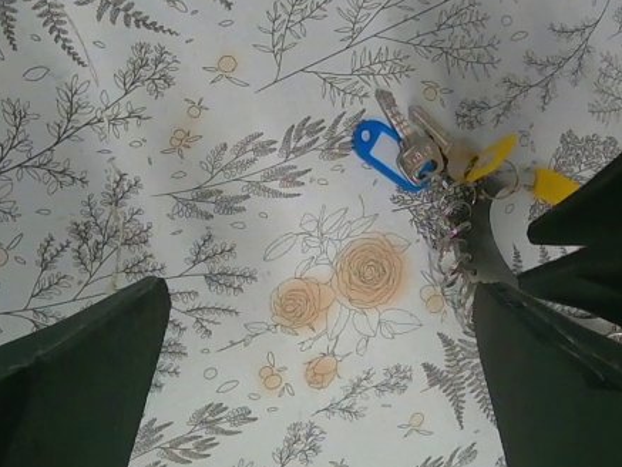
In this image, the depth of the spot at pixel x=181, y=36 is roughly 256 millimetres.
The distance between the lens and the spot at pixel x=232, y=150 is 268 millimetres.
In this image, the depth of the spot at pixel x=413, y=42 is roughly 286 millimetres.
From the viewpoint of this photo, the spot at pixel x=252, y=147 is 270 millimetres away.
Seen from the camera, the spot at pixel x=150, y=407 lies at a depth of 271 millimetres.
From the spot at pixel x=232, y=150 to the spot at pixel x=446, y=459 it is 212 millimetres.
